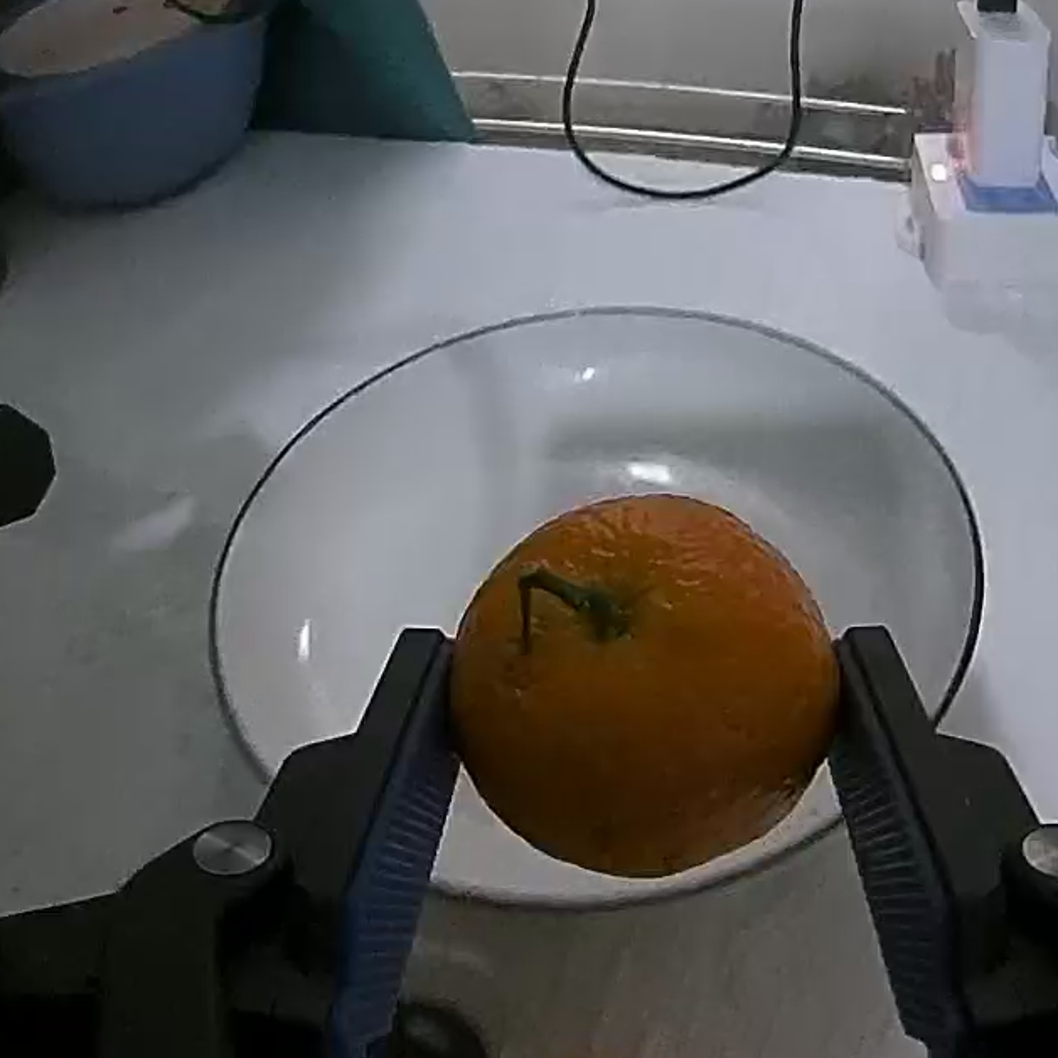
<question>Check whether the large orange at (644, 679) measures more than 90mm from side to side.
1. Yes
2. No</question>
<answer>2</answer>
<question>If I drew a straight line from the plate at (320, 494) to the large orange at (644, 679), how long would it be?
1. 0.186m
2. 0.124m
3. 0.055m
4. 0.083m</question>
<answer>1</answer>
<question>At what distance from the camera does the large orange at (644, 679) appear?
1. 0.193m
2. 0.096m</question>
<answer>2</answer>
